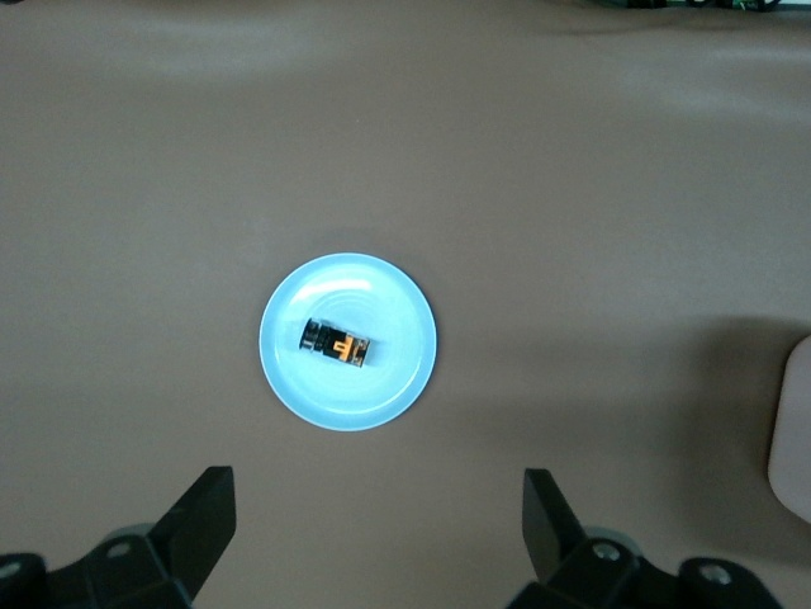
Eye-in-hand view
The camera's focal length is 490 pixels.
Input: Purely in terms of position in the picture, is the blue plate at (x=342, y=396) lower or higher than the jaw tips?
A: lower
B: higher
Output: B: higher
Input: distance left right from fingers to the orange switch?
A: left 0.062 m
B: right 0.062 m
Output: A: left 0.062 m
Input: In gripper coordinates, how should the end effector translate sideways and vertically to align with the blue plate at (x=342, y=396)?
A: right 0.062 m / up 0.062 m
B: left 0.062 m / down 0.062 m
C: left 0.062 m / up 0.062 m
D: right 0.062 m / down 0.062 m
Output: B: left 0.062 m / down 0.062 m
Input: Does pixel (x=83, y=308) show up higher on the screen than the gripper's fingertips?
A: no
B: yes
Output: B: yes
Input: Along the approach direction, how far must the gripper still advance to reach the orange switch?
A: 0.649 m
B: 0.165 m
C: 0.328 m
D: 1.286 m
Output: C: 0.328 m
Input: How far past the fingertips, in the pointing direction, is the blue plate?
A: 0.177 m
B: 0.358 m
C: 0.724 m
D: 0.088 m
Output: B: 0.358 m
